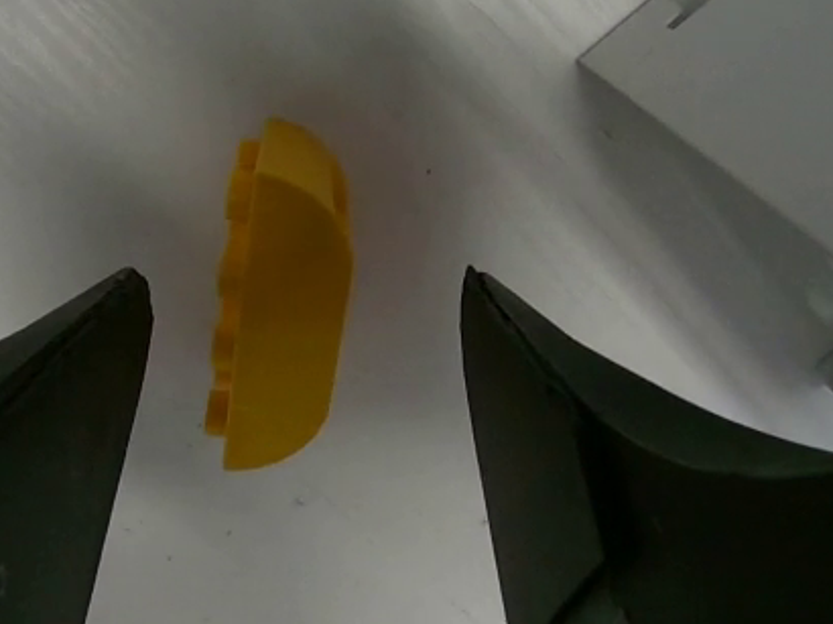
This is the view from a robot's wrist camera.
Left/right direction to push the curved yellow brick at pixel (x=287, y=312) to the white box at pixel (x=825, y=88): right.
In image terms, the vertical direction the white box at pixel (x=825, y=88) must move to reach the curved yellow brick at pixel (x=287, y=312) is down.
